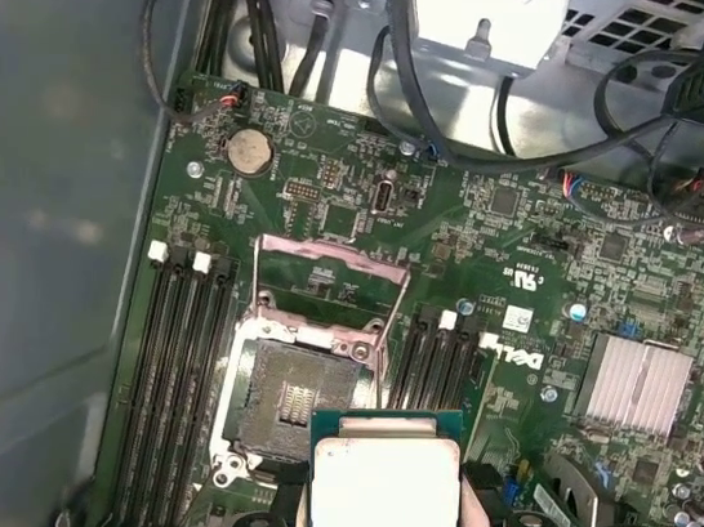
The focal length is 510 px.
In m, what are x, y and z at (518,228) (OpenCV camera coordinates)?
(0.082, -0.017, 0.250)

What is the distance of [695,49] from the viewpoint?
231mm

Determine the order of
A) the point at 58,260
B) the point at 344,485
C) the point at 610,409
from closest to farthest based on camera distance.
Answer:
the point at 344,485 < the point at 58,260 < the point at 610,409

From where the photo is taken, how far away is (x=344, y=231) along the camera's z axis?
24.9 centimetres

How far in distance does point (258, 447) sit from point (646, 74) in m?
0.274

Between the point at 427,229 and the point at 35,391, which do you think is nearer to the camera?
the point at 35,391

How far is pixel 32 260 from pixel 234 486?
15.2cm

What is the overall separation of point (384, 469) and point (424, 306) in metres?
0.106

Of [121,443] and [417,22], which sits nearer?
[417,22]

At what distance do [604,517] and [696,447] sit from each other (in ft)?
0.353

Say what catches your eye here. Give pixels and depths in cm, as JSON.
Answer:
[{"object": "green motherboard", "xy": [552, 267], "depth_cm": 25.1}, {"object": "cpu", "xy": [386, 507], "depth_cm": 14.0}]

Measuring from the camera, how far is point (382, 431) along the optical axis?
0.144m

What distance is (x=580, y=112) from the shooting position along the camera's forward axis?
10.24 inches

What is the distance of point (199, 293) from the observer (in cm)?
24.6

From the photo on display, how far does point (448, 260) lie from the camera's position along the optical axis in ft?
0.821

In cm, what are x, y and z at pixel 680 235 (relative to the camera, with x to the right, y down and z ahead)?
(16.2, -1.4, 24.8)

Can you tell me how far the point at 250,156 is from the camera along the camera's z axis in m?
0.241

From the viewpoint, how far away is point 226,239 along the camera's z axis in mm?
249
